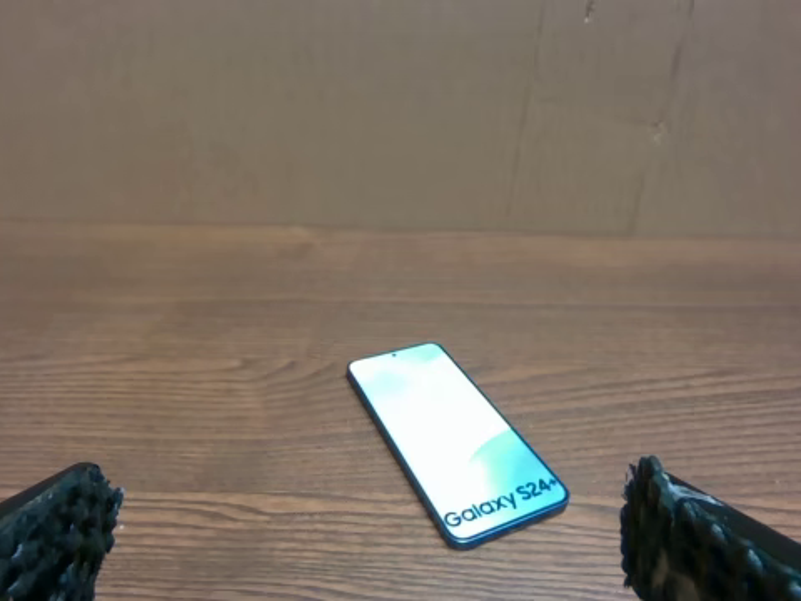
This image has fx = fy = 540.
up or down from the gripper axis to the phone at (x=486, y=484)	Down.
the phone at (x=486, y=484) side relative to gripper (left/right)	Right.
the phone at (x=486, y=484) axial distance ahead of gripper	0.15 m.
